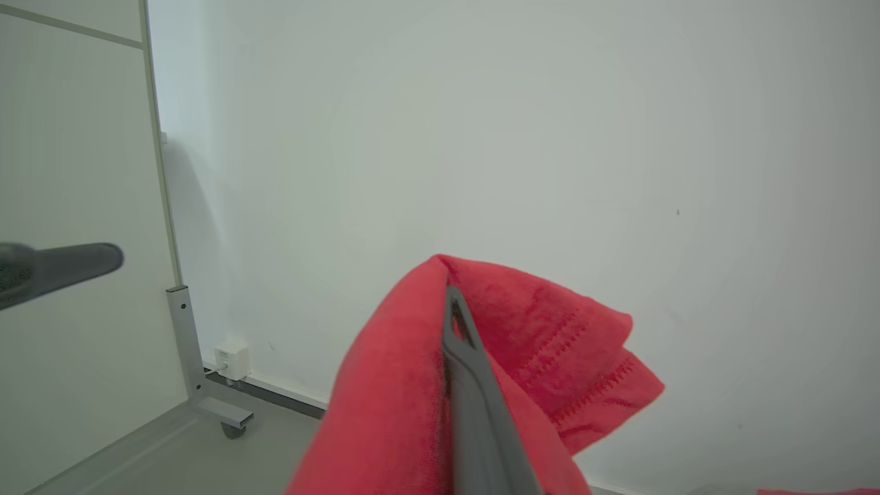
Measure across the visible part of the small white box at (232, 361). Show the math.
Real size: about 10.8 cm
Edges: (230, 341), (234, 379)
Size in the image = sqrt((234 - 230)^2 + (379 - 341)^2) = 38 px
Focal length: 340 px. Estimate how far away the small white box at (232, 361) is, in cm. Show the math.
Distance = focal length * real size / size in the image = 340 * 10.8 / 38 = 96.6 cm
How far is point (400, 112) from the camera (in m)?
0.612
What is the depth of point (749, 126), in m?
0.428
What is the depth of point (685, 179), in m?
0.472
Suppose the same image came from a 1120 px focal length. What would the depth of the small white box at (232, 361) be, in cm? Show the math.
Distance = focal length * real size / size in the image = 1120 * 10.8 / 38 = 318.3 cm
